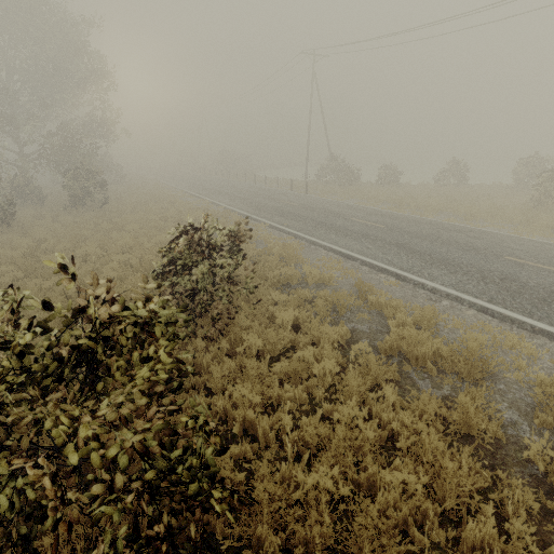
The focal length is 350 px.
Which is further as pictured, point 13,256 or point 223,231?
point 13,256

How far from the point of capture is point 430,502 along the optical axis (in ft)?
14.1

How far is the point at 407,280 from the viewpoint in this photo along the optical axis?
407 inches

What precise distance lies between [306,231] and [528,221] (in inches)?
423

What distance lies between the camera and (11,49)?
2604 centimetres

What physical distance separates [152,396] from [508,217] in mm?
20053

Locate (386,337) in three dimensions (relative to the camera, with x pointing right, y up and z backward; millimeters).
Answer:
(2128, -1175, -7000)

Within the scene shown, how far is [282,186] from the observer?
112 ft

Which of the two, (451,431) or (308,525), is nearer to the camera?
(308,525)

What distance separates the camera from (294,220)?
17.6m

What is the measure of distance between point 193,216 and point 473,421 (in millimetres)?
15471

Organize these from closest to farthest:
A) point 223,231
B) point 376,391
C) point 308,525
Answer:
1. point 308,525
2. point 376,391
3. point 223,231

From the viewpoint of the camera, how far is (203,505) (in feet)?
11.0

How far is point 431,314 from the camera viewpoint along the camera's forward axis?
763 cm

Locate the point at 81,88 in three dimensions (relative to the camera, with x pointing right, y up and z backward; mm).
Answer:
(-15444, 14933, -25881)

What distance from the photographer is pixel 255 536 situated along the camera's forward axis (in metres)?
3.72

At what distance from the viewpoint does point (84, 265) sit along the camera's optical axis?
12148mm

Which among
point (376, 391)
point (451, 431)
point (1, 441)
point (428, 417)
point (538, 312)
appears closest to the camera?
point (1, 441)

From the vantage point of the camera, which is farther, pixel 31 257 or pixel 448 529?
pixel 31 257
